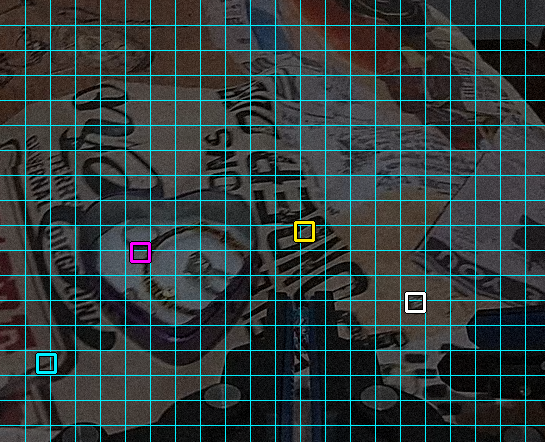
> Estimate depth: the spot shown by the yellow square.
About 29.8cm.
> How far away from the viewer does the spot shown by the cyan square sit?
About 20.0cm.
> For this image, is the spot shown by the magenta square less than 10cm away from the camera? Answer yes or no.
No.
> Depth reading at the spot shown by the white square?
About 22.4cm.
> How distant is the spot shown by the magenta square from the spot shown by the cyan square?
About 8.1cm.
